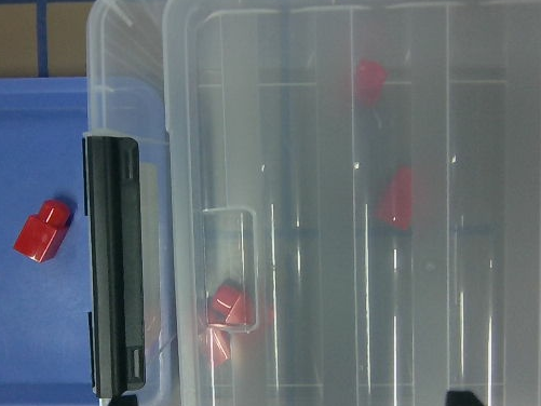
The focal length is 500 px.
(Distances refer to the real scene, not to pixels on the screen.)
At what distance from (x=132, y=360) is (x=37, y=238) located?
0.20 m

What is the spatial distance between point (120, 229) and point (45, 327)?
239mm

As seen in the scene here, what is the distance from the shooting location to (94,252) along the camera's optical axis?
1.067 feet

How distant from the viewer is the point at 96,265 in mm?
325

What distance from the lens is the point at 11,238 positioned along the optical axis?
1.625 ft

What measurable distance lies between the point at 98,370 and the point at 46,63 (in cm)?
31.5

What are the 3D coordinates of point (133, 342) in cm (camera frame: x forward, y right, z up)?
(33.8, -9.4, -9.6)

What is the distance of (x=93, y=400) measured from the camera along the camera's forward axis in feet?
1.58

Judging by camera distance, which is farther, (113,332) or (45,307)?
(45,307)

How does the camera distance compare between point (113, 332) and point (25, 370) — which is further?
point (25, 370)

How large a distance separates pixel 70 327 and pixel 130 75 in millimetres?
276

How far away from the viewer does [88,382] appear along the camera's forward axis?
502 mm

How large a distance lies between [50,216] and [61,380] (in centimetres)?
17.3

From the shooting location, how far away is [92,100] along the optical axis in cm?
32.8

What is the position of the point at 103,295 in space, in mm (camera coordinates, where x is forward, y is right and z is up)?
(327, -111, -61)

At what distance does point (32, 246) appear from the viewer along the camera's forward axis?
1.537 feet

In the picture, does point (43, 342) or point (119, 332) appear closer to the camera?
point (119, 332)

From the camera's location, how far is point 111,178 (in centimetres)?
32.7

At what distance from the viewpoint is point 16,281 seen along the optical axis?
1.632 ft

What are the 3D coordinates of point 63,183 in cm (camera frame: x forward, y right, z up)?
(49.3, -20.7, 2.0)

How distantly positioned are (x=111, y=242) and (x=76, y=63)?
0.24 meters
